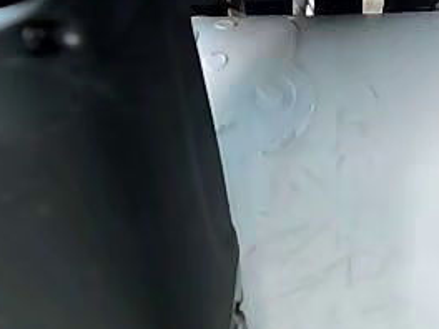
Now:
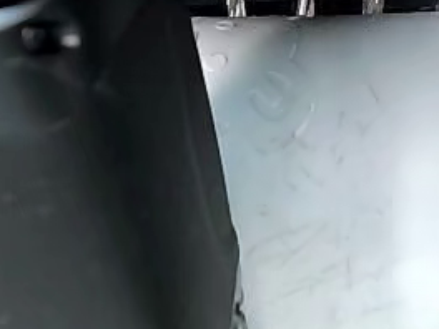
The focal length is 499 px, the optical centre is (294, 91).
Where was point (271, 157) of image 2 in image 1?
moved
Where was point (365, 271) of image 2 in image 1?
moved
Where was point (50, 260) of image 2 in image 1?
on the gripper
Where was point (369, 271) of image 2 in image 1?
moved
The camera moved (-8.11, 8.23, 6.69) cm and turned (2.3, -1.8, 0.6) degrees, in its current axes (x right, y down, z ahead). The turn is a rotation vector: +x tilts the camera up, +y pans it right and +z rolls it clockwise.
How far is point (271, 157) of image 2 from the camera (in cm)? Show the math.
Match in image 1: it moved, so can't triangulate
Estimated depth ≈ 8.9 cm
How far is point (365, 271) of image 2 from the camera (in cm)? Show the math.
Match in image 1: it moved, so can't triangulate
Estimated depth ≈ 8.5 cm
